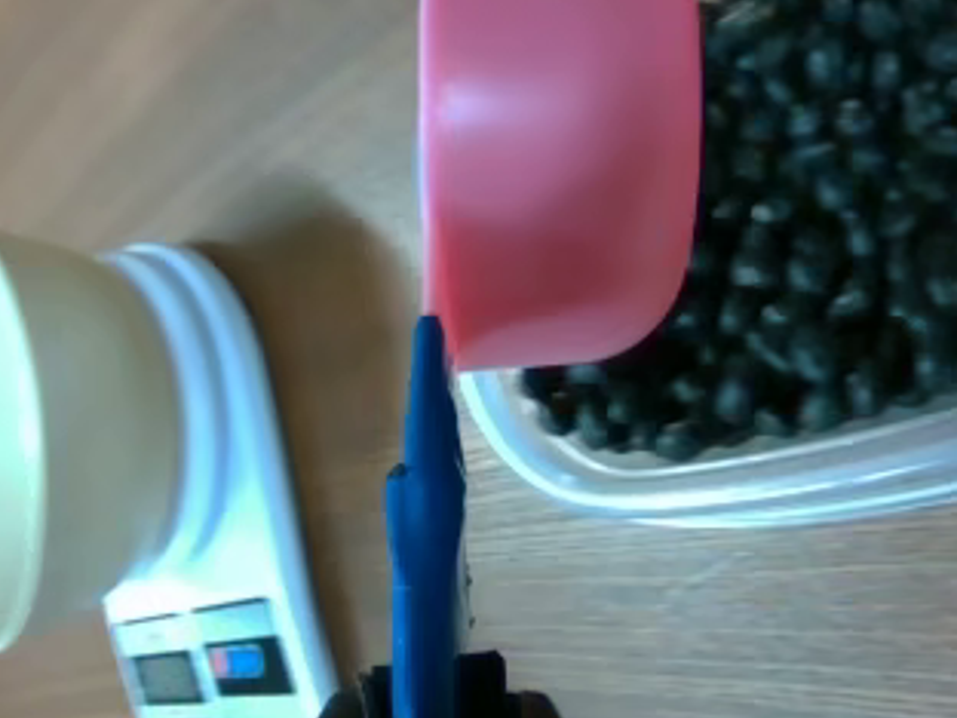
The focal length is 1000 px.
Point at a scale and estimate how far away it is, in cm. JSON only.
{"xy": [210, 621], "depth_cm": 41.2}
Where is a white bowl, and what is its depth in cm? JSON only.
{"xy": [35, 397], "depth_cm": 32.2}
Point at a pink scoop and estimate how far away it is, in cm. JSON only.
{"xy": [559, 10], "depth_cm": 12.0}
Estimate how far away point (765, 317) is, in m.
0.188
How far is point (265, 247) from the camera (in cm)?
40.2
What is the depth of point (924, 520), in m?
0.221
